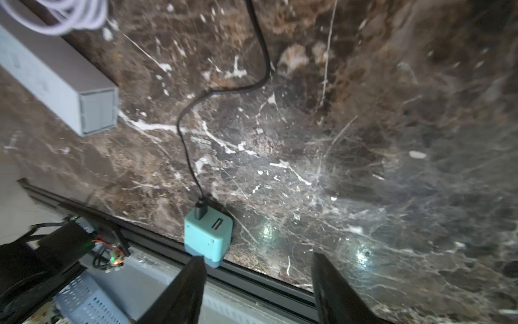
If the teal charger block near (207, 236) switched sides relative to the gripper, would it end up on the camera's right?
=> yes
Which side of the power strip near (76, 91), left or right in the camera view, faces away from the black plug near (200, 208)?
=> left
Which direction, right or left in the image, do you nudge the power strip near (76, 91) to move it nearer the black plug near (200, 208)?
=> right
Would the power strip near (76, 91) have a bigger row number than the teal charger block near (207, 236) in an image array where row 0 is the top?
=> no
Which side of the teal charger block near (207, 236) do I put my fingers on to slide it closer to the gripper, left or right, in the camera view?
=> left
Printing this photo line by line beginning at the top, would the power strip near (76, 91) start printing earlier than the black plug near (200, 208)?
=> yes
